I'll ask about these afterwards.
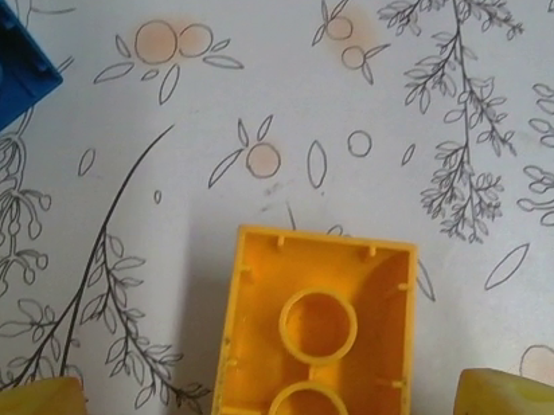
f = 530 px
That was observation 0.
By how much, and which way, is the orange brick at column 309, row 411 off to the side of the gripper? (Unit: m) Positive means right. +0.007
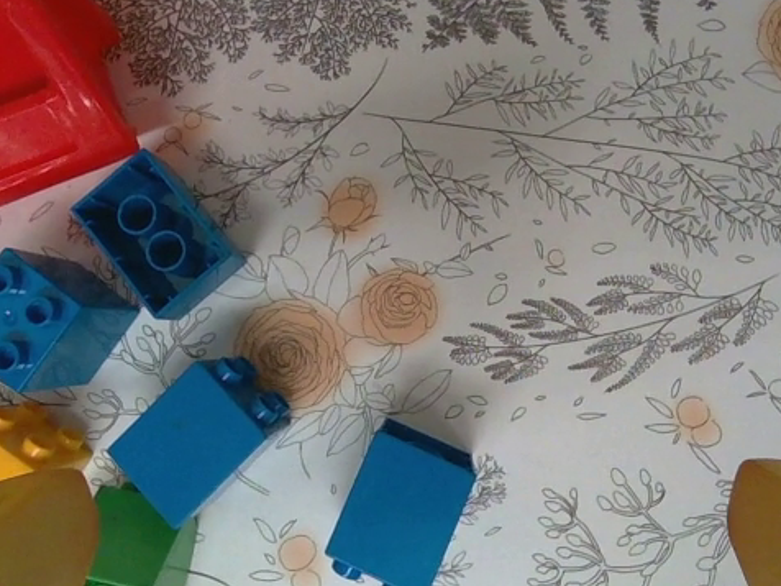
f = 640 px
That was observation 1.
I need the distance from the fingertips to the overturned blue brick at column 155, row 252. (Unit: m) 0.147
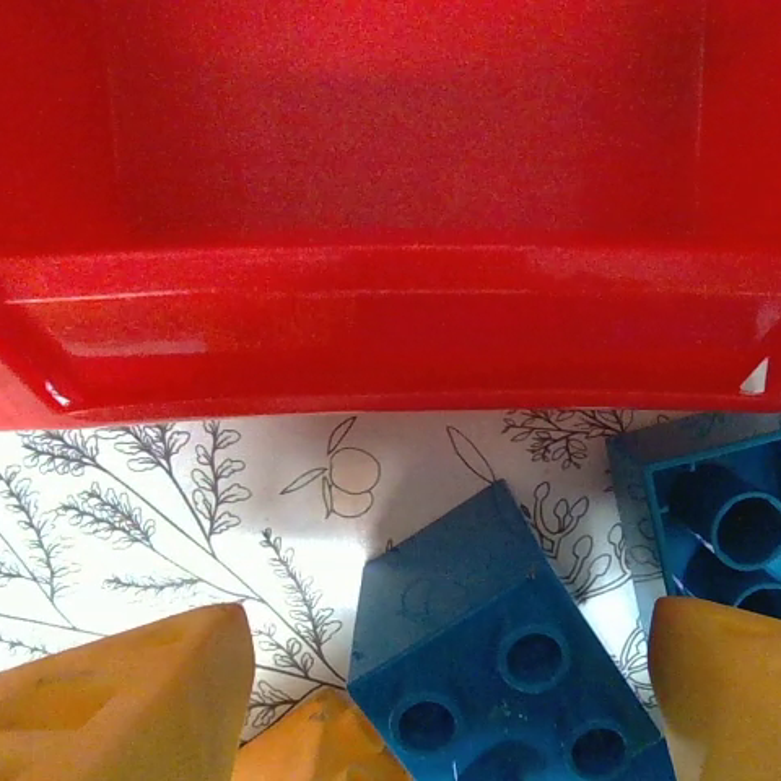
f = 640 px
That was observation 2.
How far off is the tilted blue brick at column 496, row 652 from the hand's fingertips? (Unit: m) 0.015
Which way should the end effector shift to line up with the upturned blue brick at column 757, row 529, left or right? right
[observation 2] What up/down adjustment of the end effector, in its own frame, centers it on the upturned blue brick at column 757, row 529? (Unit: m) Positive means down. -0.007
